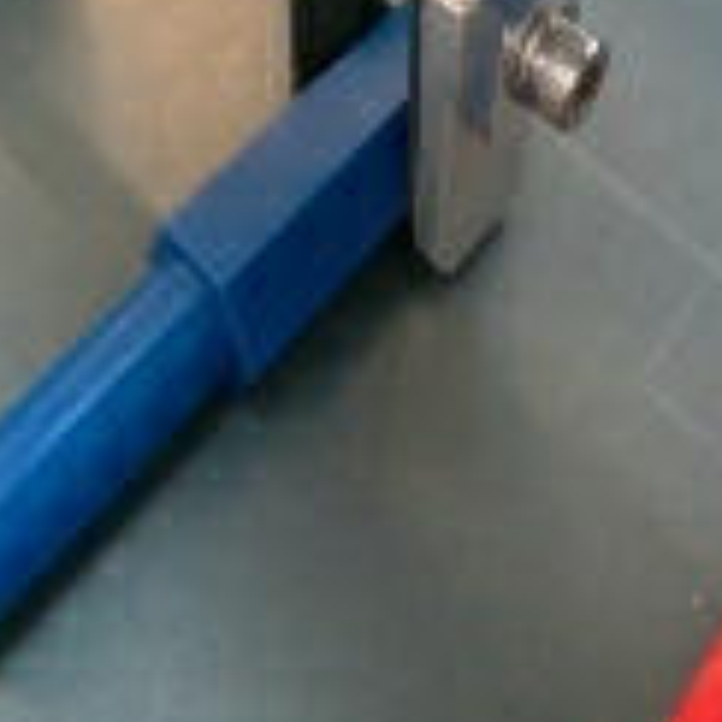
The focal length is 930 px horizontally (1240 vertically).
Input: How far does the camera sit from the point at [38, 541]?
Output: about 12.1 cm
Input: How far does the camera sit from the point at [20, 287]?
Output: about 14.2 cm
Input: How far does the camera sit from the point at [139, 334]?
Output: about 12.1 cm
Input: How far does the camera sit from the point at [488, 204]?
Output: about 14.3 cm
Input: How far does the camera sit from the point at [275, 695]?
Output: about 11.7 cm
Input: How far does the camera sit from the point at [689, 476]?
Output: about 13.3 cm
